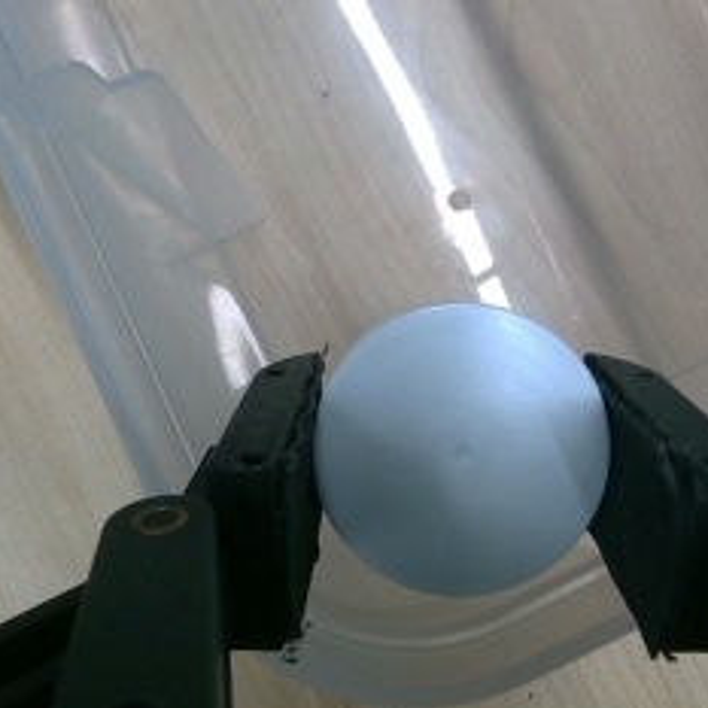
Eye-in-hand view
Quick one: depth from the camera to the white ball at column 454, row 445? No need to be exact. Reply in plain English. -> The camera is separated from the white ball at column 454, row 445 by 8 cm.
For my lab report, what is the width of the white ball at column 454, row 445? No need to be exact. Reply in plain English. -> A gripper closing on the white ball at column 454, row 445 needs an opening of about 4 cm.
